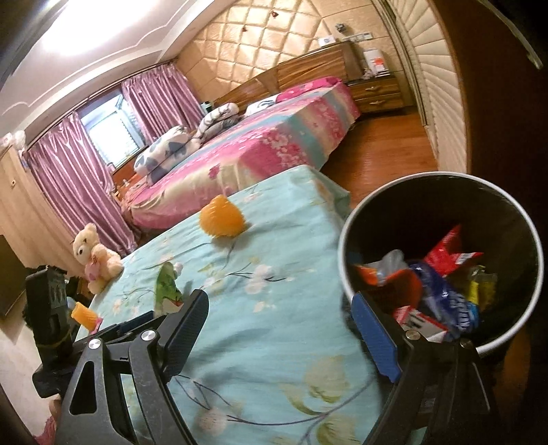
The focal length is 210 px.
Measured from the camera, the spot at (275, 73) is 193 cm away.
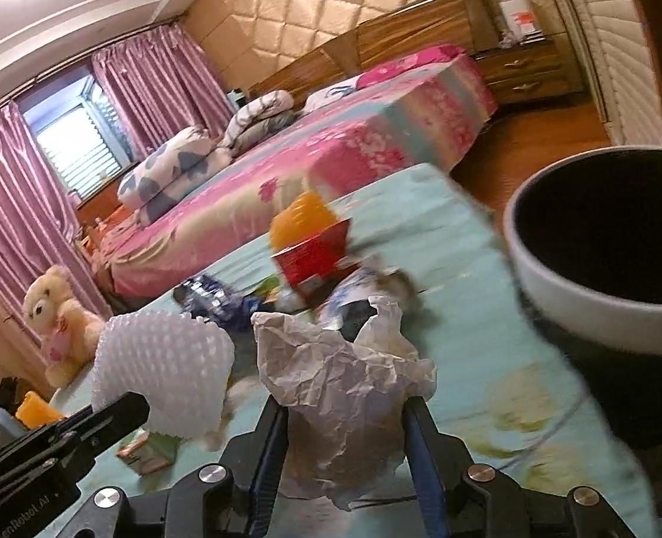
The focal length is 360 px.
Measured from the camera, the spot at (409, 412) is 10 cm away.
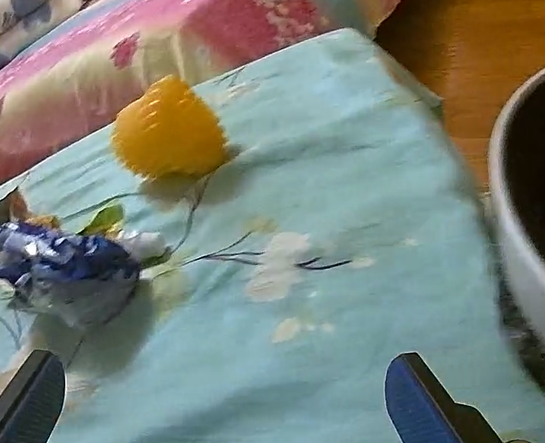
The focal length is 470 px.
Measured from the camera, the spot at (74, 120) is 89 cm away.
